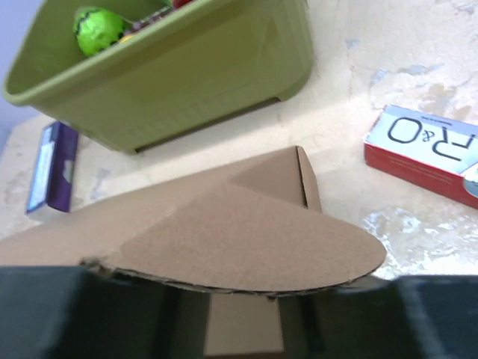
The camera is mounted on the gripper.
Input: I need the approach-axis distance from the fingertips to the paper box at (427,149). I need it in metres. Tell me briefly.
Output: 0.092 m in the pointing direction.
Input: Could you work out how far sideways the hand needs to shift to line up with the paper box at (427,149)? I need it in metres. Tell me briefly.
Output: 0.150 m to the right, more or less.
